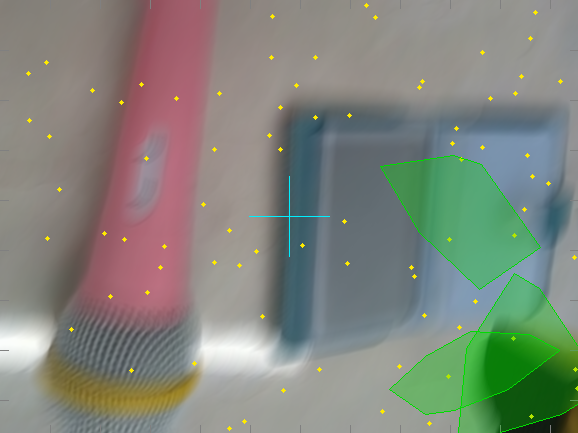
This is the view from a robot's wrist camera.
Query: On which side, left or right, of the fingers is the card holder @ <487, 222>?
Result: right
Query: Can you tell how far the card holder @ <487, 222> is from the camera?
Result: ~23.8 cm
